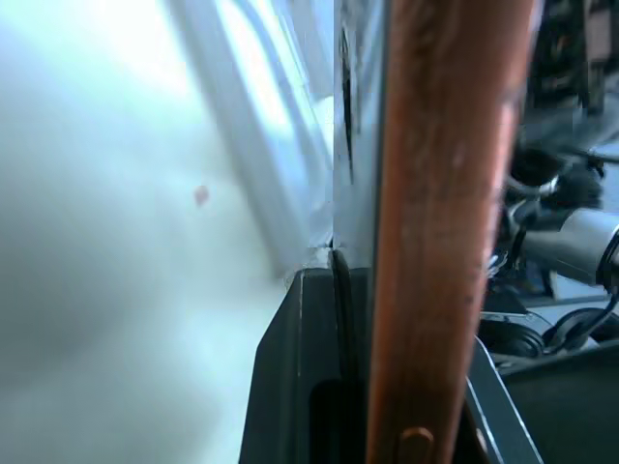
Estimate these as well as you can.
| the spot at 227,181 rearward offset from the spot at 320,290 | 0.102 m |
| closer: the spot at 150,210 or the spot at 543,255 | The spot at 150,210 |
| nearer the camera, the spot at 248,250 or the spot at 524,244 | The spot at 248,250 |
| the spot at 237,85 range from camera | 0.181 m |
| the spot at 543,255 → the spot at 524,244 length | 0.019 m |
